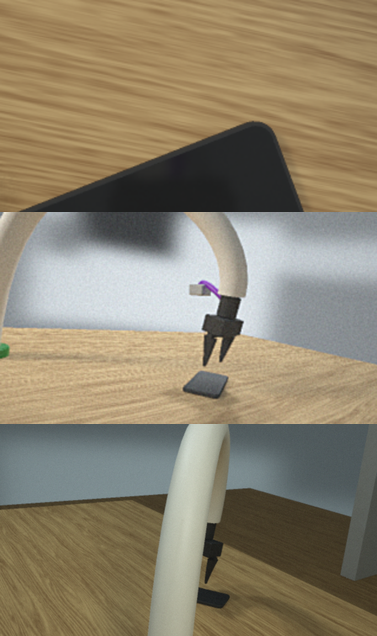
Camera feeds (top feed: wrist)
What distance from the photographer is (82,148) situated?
6.89 inches

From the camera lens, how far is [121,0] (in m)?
0.176

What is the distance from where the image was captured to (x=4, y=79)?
0.175 m

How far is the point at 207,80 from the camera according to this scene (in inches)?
6.93

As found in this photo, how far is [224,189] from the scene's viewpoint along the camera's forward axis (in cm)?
16.7

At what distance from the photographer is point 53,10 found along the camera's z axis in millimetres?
176

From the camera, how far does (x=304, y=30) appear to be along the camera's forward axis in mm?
177

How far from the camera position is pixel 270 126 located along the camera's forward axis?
6.93 inches
